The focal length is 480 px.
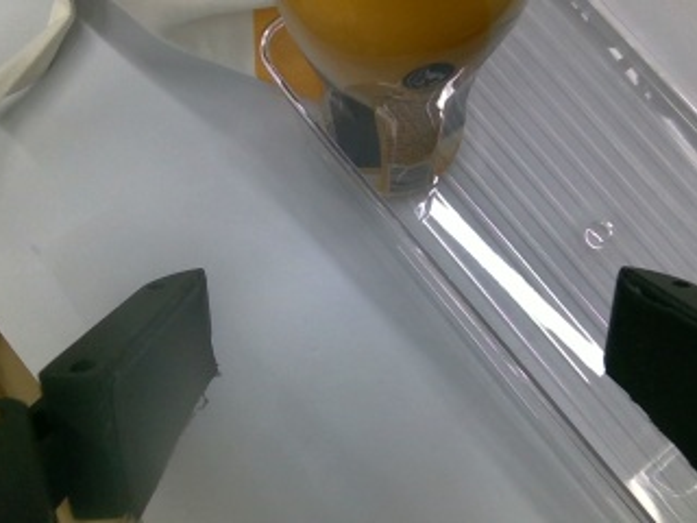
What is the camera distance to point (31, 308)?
22.9cm

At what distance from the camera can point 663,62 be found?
0.708 feet

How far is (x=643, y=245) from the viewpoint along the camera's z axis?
0.682 ft

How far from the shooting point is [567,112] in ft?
0.710

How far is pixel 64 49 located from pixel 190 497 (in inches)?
8.87

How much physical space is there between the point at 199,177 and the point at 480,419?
170mm

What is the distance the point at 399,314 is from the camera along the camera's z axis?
0.213 metres

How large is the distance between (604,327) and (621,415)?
3.8cm

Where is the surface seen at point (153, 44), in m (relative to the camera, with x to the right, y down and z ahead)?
(-0.096, -0.107, 0.236)

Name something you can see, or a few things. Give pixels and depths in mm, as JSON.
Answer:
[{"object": "tray wall", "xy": [471, 284], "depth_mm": 211}]

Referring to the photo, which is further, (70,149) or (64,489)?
(70,149)

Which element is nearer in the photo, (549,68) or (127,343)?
(127,343)

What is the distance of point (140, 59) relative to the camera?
0.235 meters

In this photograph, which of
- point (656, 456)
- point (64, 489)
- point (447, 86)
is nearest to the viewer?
point (64, 489)

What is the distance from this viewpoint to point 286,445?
0.695ft

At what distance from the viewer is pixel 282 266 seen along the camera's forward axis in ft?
0.721

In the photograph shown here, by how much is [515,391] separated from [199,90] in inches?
8.02

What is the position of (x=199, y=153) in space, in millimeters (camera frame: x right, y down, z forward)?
(-71, -52, 228)
